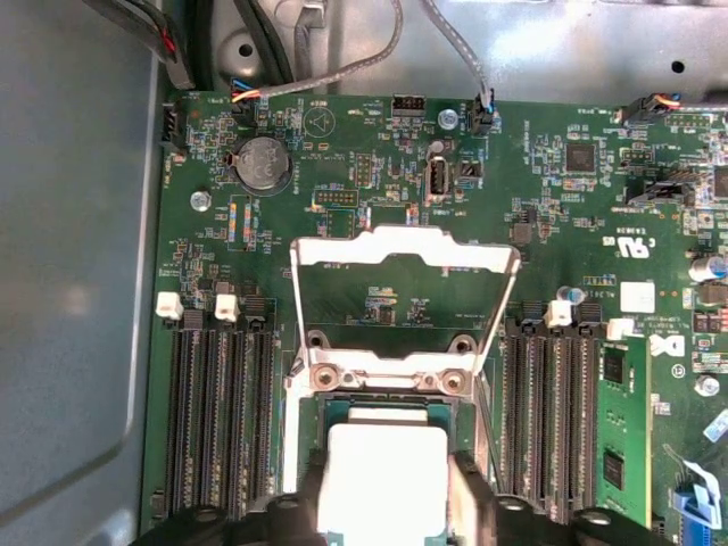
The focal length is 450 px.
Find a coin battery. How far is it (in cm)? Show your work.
Position in the image: (263, 165)
Endpoints: (245, 141), (282, 189)
Apparent span = sqrt((282 - 245)^2 + (189 - 141)^2) = 61 px
True span ≈ 2.2 cm
Distance from the camera = focal length * true span / apparent span = 450 * 2.2 / 61 = 16.2 cm
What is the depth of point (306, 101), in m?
0.176
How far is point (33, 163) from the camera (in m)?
0.112
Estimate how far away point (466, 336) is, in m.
0.169
